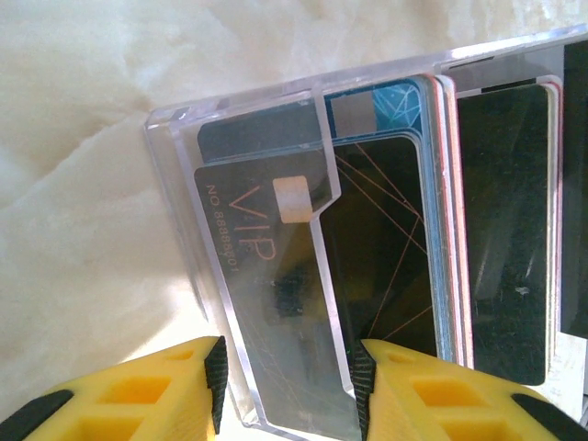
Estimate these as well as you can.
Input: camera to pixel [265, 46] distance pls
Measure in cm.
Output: 11.0
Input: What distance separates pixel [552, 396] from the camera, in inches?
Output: 14.9
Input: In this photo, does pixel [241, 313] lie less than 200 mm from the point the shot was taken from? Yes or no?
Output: Yes.
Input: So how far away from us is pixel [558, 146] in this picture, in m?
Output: 0.085
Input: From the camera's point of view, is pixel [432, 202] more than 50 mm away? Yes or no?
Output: Yes.
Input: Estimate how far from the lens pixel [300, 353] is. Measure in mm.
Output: 96
